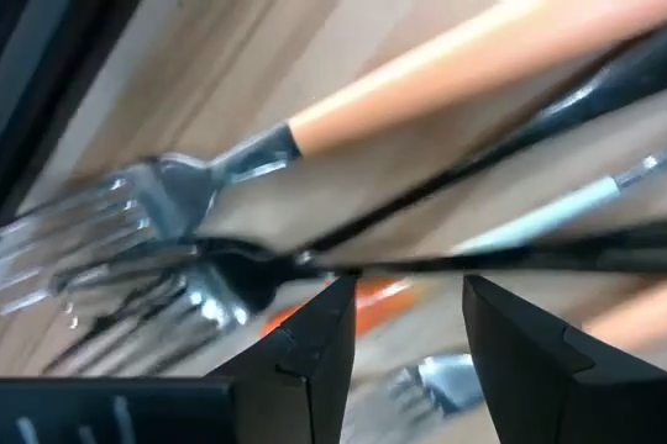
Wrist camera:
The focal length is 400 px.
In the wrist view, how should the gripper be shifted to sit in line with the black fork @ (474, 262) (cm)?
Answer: Approximately 1.7 centimeters right and 0.7 centimeters up.
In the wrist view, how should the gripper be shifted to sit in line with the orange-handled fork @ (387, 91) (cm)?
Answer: Approximately 0.8 centimeters left and 5.3 centimeters up.
